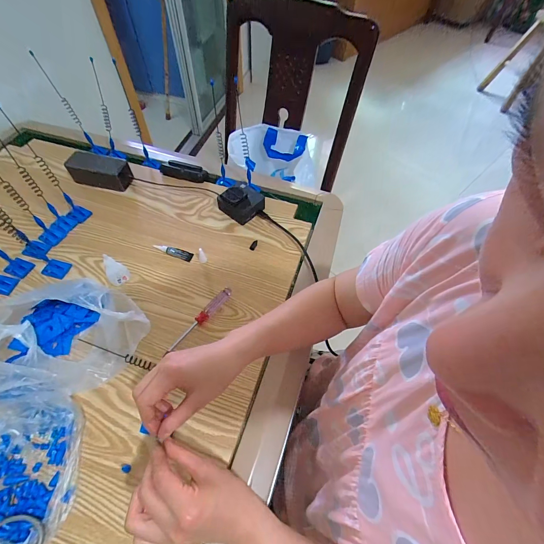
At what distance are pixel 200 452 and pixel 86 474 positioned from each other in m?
0.147

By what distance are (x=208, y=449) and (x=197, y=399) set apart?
0.463 feet

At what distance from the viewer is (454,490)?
0.202m

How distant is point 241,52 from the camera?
1.981 m

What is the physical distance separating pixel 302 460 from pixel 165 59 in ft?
8.494

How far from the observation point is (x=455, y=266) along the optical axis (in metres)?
0.247

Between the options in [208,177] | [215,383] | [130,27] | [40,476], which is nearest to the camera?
[215,383]

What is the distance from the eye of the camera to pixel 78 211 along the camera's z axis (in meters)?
0.605

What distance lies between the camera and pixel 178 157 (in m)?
0.769

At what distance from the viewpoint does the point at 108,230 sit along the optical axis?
0.598 m

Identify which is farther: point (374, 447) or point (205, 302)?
point (205, 302)

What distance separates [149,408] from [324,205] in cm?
53.1

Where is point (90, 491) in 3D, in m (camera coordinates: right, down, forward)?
(-0.231, 0.279, 0.355)

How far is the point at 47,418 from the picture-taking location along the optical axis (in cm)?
38.4

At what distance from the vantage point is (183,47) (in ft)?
5.996

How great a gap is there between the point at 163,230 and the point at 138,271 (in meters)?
0.104

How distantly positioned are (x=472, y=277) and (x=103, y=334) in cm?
49.8

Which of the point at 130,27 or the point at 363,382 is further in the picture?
the point at 130,27

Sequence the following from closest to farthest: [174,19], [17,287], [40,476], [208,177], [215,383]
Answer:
[215,383]
[40,476]
[17,287]
[208,177]
[174,19]

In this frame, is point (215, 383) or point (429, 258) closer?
point (429, 258)

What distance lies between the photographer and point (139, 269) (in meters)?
0.544

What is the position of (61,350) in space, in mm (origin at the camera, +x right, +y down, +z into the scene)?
(-339, 127, 453)

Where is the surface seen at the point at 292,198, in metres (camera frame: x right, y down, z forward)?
(0.046, -0.168, 0.687)
